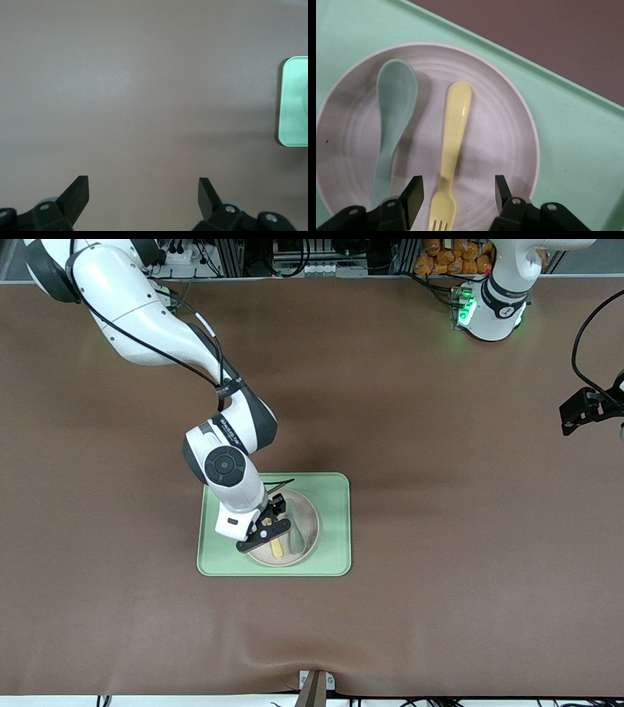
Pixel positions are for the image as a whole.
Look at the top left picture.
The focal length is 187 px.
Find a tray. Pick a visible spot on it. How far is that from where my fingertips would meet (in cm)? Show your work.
Where the fingertips would meet: at (143, 188), depth ≈ 16.4 cm
Tray: at (293, 106), depth ≈ 55.2 cm
Ahead = object depth - fingertip depth = 55.2 - 16.4 = 38.8 cm
Right of the fingertips ≈ 42.4 cm
Down from the fingertips ≈ -9.5 cm
Total distance = √(ahead² + right² + down²) = √(38.8² + 42.4² + (-9.5)²) = 58.3 cm
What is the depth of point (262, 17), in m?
0.53
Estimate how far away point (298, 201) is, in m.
0.59
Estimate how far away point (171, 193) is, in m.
0.61
